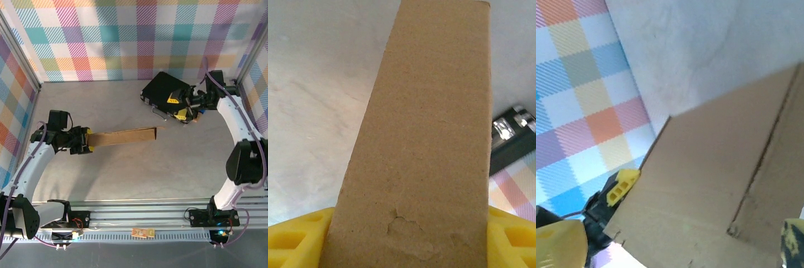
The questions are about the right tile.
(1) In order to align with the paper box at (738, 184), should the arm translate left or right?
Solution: The answer is right.
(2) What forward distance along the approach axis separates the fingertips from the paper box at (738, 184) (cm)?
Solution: About 9.7 cm, forward only.
